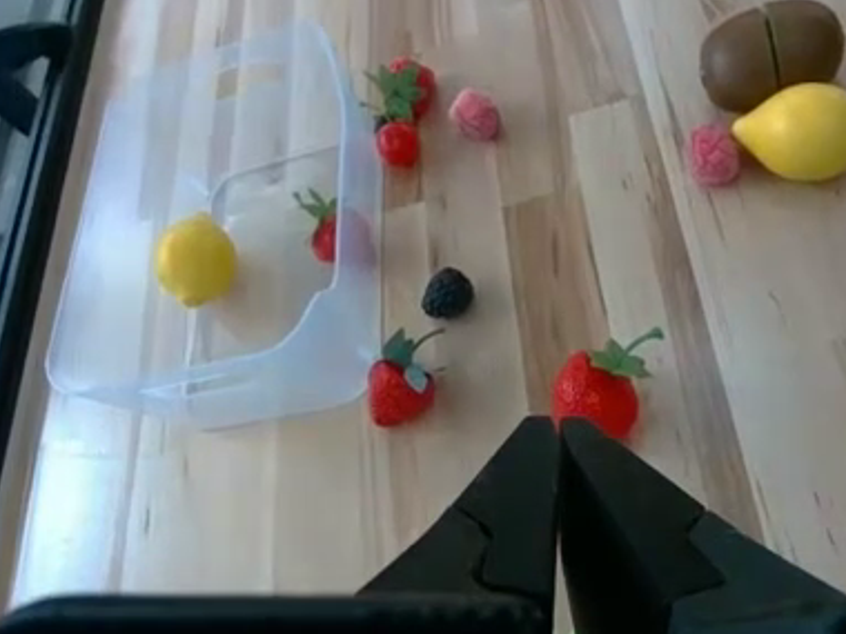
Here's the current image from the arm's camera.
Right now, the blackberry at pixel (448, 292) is 9.7 inches from the gripper tips.
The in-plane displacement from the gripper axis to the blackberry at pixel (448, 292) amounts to 1.5 inches to the left and 1.9 inches down.
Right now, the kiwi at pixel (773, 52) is 11.3 inches from the gripper tips.
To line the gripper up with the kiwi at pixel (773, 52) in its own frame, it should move 4.4 inches to the right and 2.5 inches up.
